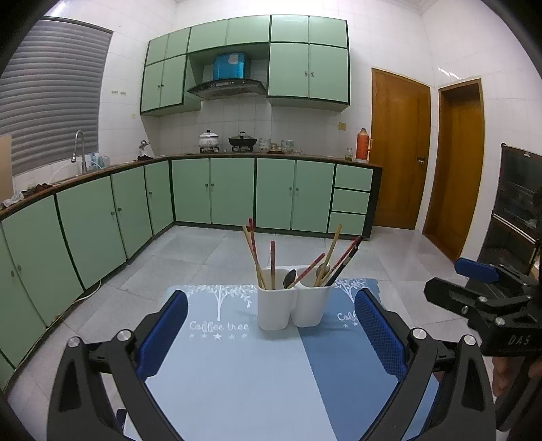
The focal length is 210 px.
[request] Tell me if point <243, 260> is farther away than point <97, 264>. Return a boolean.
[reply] True
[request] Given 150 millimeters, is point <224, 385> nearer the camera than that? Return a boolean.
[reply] False
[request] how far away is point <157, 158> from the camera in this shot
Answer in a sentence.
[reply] Measured from the camera, point <157, 158> is 1798 millimeters away.
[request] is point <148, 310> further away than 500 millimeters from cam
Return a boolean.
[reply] True
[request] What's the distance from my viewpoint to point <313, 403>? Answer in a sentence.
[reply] Measured from the camera, point <313, 403> is 254 millimeters away.
